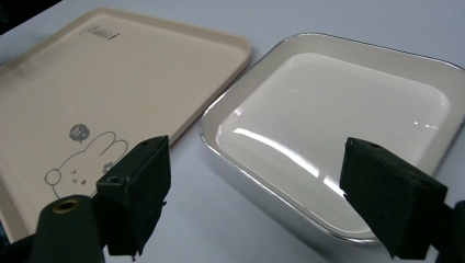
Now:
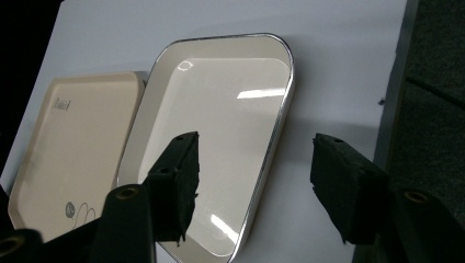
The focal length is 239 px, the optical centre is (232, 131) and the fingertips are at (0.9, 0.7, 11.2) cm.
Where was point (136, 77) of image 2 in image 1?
[249, 45]
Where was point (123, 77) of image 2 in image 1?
[225, 39]
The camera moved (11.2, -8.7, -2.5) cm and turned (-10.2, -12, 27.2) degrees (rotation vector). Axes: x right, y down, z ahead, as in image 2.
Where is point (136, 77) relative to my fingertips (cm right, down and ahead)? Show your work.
Same point in image 1: (249, 45)
Lens distortion: small
Corrected for the turn = (249, 45) rotated by (10.2, 12, -27.2) degrees = (245, -18)
Shift in x = 245 − 136 = 109 px
Pixels from centre = 245 − 232 = 13 px
Depth = (focal length × move right − pixels from centre × move ahead) ÷ shift = (239 × 11.2 − 13 × (-2.5)) ÷ 109 = (2676.8 − (-32.5)) ÷ 109 = 2709.3 ÷ 109 = 24.9 cm
Right of the camera = (x − centre x) × depth ÷ focal length = (136 − 232) × 24.9 ÷ 239 = -10.0 cm
Down from the camera = (y − centre y) × depth ÷ focal length = (77 − 131) × 24.9 ÷ 239 = -5.6 cm
Offset = (right, down, depth) − fingertips = (-10.0, -5.6, 24.9) − (0.9, 0.7, 11.2) = (-10.9, -6.3, 13.7) cm
Between the fingers? no
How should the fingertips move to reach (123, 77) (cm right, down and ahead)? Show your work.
Same point in image 1: (225, 39)
Lens distortion: small
Corrected for the turn = (225, 39) rotated by (10.2, 12, -27.2) degrees = (220, -9)
Shift in x = 220 − 123 = 97 px
Pixels from centre = 220 − 232 = -12 px
Depth = (focal length × move right − pixels from centre × move ahead) ÷ shift = (239 × 11.2 − (-12) × (-2.5)) ÷ 97 = (2676.8 − 30) ÷ 97 = 2646.8 ÷ 97 = 27.3 cm
Right of the camera = (x − centre x) × depth ÷ focal length = (123 − 232) × 27.3 ÷ 239 = -12.5 cm
Down from the camera = (y − centre y) × depth ÷ focal length = (77 − 131) × 27.3 ÷ 239 = -6.2 cm
Offset = (right, down, depth) − fingertips = (-12.5, -6.2, 27.3) − (0.9, 0.7, 11.2) = (-13.4, -6.9, 16.1) cm
Between the fingers? no
